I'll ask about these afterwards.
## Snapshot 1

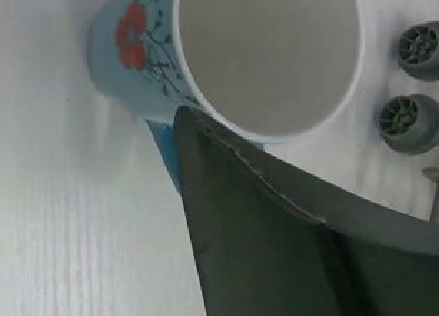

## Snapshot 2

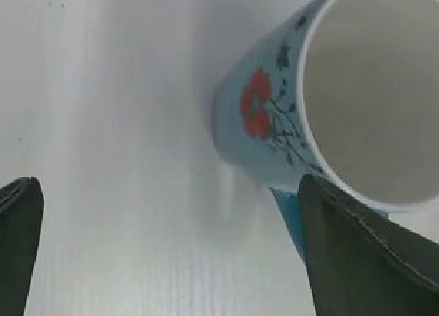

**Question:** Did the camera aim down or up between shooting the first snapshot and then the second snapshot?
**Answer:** up

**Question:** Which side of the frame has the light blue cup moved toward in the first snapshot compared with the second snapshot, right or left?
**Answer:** left

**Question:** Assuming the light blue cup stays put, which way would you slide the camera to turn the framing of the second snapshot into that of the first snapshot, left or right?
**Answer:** right

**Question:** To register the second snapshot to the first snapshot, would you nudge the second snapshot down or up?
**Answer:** up

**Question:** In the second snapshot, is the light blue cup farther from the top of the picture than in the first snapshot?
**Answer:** yes

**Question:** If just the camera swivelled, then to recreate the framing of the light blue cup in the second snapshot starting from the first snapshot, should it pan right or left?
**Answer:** left

